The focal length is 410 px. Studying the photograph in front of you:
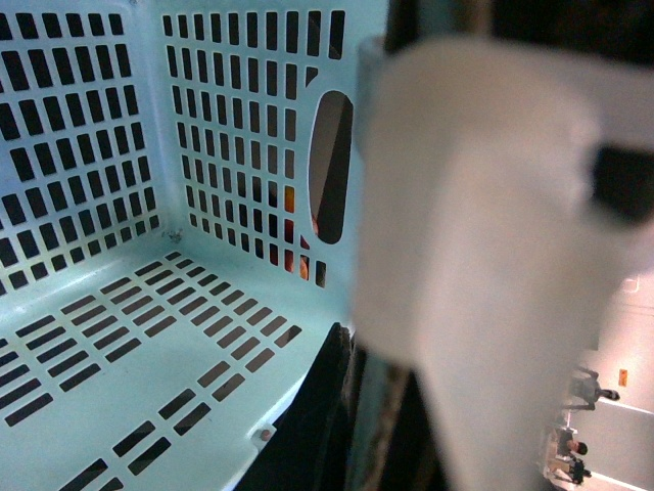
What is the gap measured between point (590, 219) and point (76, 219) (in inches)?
13.04

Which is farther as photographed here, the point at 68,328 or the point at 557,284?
the point at 68,328

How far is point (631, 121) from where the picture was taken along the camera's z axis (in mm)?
75

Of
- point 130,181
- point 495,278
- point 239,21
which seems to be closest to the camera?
point 495,278

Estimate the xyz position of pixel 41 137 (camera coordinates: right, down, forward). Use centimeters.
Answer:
(-18.9, -7.5, 26.8)

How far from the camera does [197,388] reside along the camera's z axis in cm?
25.6

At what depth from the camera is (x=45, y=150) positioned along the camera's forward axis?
27.3 centimetres

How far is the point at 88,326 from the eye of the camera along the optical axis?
291 millimetres

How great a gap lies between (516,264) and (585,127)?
1.07 inches

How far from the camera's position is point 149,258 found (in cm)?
36.0

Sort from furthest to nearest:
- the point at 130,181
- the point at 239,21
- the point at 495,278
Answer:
the point at 130,181 → the point at 239,21 → the point at 495,278

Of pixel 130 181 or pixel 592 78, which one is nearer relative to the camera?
pixel 592 78

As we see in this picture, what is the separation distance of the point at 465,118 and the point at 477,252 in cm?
2.2

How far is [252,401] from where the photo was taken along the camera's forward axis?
0.820ft

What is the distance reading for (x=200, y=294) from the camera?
0.325 m

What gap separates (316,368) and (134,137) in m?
0.300

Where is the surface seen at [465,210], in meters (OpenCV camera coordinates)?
(0.023, -0.007, 0.069)

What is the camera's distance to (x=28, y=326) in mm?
288

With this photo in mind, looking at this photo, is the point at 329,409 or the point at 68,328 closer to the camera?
the point at 329,409

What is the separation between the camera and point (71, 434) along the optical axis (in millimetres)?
229

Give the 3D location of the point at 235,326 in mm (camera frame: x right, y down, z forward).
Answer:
(-66, 55, 298)

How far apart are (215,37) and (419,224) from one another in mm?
252

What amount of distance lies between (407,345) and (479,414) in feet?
0.058
